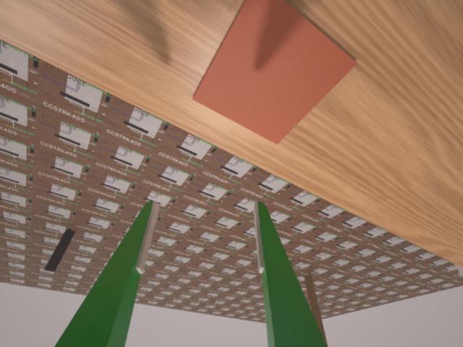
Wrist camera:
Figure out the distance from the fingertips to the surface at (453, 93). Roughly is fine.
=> about 171 mm
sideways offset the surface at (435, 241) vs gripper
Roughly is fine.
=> right 269 mm
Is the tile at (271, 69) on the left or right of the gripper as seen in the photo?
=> right
